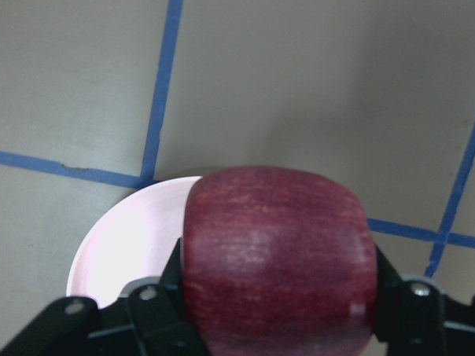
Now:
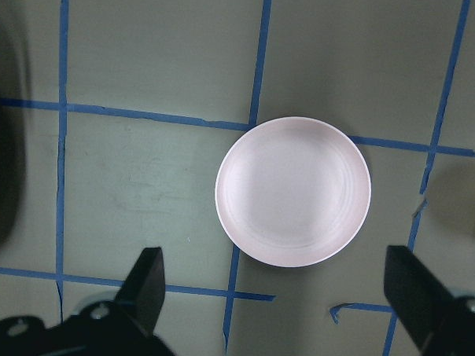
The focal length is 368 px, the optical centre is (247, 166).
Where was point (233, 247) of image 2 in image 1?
out of view
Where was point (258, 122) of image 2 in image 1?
[157, 175]
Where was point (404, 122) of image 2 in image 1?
[401, 192]
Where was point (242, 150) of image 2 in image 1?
[122, 224]
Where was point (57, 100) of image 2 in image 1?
out of view
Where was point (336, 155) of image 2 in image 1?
hidden
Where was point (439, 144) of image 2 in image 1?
[453, 231]
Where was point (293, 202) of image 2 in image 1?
hidden
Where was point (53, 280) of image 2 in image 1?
out of view
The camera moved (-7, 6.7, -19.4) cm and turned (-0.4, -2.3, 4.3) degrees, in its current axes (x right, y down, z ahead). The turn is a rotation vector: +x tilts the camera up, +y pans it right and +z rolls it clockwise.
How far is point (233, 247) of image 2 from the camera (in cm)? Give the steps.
Same point in image 1: out of view, so can't triangulate
Depth ≈ 50.8 cm
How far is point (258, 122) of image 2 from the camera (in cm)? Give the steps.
Same point in image 1: (157, 175)
Lens distortion: small
Without the rotation = (157, 175) rotated by (0.4, 2.3, -4.3) degrees = (173, 178)
Disparity in x = 173 - 258 = -85 px
Pixels from centre = 173 - 247 = -74 px
Depth = (focal length * move right - pixels from centre * move ahead) / disparity = (368 * (-7) - (-74) * (-19.4)) / (-85) = (-2576 - 1435.6) / (-85) = -4011.6 / (-85) = 47.2 cm
